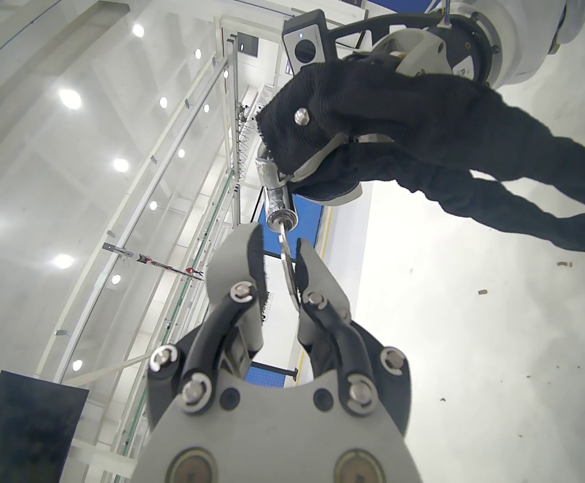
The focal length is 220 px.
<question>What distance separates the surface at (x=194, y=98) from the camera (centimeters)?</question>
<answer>~553.0 centimeters</answer>
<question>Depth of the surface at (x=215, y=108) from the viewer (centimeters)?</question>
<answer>~642.9 centimeters</answer>
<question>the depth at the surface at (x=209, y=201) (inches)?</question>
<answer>~273.9 inches</answer>
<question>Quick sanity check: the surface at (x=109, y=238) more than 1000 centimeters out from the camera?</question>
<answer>no</answer>
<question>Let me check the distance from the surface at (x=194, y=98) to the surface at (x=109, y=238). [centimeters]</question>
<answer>~409.5 centimeters</answer>
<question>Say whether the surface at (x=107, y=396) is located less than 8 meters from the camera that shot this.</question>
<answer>yes</answer>
